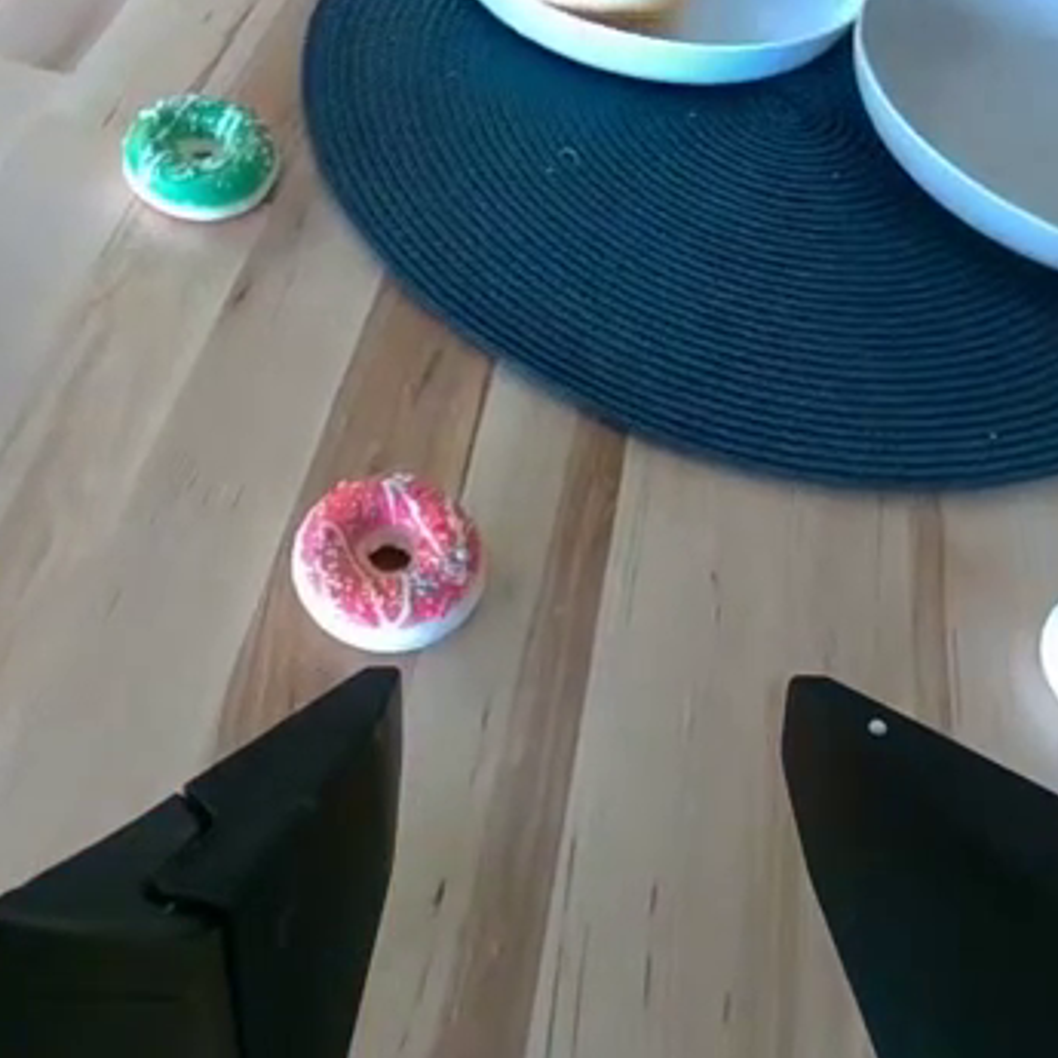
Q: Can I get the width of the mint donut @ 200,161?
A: I'd estimate 4.9 centimeters.
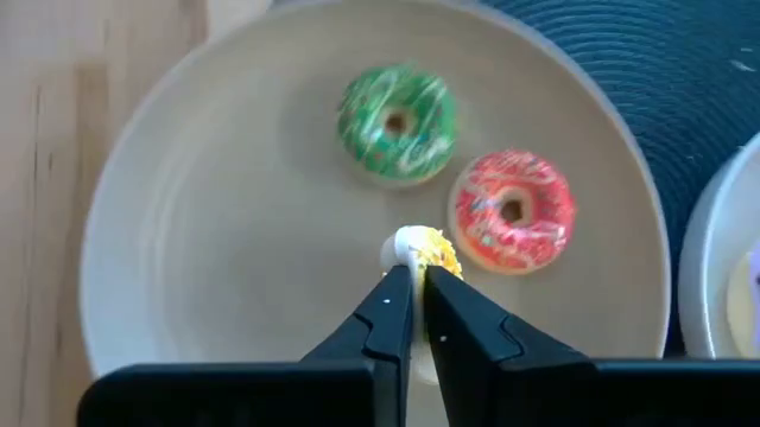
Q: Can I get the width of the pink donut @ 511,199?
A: I'd estimate 4.7 centimeters.
